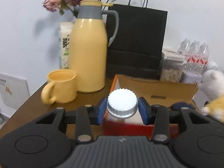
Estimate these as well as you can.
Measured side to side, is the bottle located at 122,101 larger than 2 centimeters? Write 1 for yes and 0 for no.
1
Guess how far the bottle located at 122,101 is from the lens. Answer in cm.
roughly 13 centimeters
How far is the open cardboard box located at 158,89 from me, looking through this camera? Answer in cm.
roughly 43 centimeters
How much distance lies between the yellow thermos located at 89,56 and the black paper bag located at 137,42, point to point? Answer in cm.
roughly 23 centimeters
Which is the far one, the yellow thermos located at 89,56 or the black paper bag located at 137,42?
the black paper bag
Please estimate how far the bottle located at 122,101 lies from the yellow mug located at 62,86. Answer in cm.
roughly 28 centimeters
